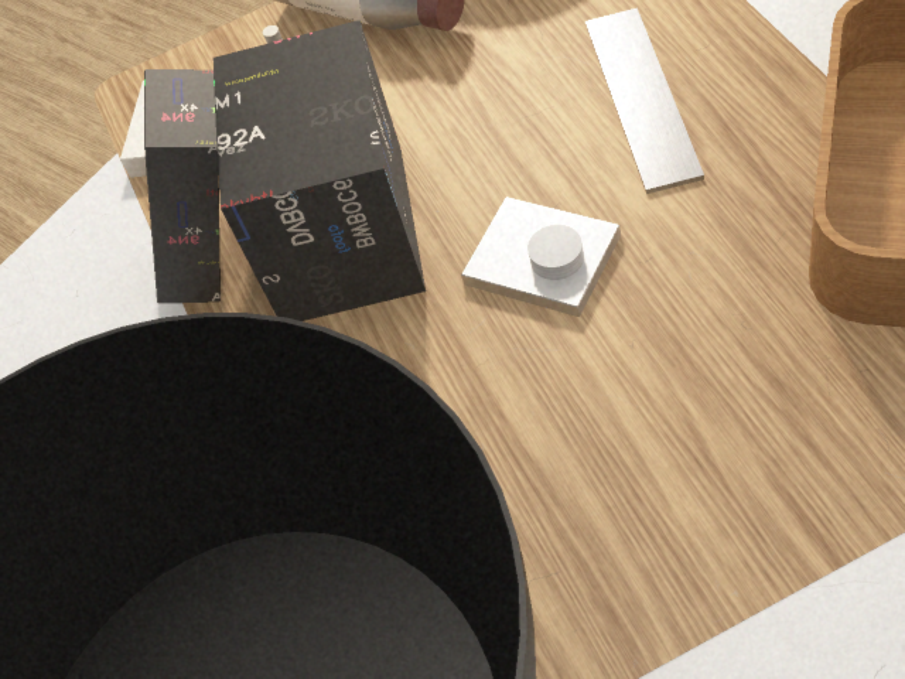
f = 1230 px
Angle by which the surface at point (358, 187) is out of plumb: 0 degrees
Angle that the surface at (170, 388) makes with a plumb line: 7 degrees
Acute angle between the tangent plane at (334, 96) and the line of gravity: 90 degrees
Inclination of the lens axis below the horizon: 53 degrees
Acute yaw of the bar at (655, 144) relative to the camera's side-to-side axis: 80 degrees
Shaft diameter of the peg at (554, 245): 1 in
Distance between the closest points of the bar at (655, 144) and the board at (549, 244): 1 in
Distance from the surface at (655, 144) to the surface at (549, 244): 3 in
